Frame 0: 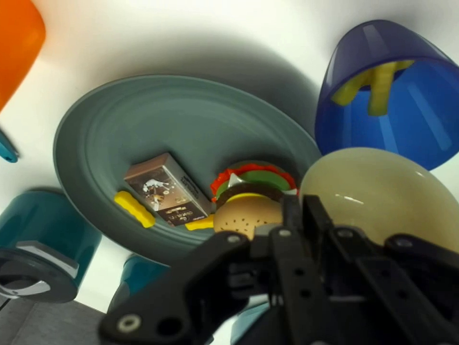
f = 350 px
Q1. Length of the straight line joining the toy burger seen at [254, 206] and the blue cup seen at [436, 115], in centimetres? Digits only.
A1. 13.0

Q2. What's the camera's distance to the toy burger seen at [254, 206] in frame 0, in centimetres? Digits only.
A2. 26.0

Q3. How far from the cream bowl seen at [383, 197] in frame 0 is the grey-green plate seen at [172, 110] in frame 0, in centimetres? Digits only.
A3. 17.4

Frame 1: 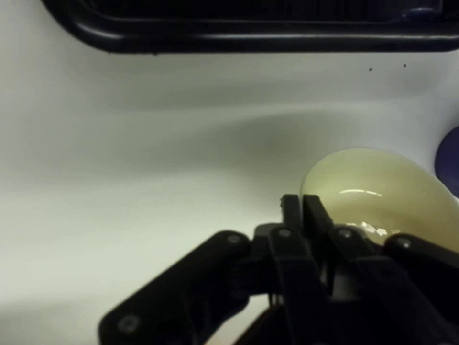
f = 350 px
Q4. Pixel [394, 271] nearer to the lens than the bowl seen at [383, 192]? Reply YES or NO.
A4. YES

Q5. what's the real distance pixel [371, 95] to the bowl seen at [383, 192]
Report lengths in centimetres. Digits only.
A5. 6.8

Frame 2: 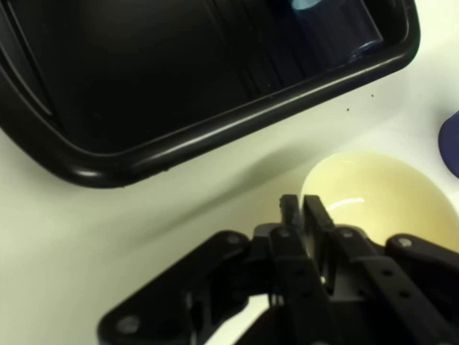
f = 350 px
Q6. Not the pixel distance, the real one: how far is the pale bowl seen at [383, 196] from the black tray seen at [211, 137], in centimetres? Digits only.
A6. 9.8

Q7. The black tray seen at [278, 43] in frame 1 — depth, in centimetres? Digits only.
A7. 17.4

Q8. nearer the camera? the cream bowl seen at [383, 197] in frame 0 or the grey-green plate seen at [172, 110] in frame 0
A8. cream bowl

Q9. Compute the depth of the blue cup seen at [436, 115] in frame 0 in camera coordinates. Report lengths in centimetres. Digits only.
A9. 19.9

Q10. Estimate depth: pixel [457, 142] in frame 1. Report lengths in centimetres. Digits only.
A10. 22.2

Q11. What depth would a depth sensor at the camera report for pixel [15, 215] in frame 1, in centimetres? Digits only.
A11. 18.8

